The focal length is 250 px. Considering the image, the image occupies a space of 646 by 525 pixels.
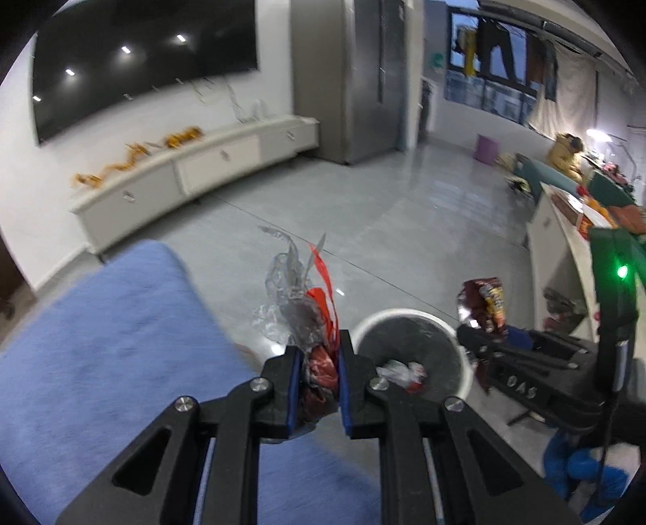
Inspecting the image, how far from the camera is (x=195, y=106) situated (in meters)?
1.202

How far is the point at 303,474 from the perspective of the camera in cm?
13.4

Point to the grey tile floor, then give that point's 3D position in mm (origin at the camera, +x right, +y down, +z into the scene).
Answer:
(384,210), at (365, -348, 1346)

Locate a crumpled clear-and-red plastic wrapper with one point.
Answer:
(301, 299)

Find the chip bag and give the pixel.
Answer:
[485, 303]

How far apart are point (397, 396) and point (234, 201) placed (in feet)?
5.120

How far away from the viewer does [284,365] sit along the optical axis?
0.092 m

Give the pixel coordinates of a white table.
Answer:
(565, 250)

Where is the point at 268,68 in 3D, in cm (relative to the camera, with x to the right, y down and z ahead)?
(-40.3, -158.7, 142.2)

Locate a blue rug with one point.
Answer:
[101, 343]

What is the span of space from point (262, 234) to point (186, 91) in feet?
3.688

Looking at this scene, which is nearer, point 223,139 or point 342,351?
point 342,351

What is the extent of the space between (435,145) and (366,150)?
1.568 meters

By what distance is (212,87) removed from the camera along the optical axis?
3.966 feet

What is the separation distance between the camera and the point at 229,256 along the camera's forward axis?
1055mm

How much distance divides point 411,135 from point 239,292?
8.092 ft

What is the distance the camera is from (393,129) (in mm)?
2082

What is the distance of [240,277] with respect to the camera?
0.956 metres

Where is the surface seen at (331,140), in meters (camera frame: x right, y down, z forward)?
(0.092, -1.055, 1.795)

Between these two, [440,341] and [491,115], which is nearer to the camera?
[440,341]

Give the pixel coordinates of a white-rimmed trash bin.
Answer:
(460, 352)

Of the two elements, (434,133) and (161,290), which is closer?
(161,290)

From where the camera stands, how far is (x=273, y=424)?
0.212 ft
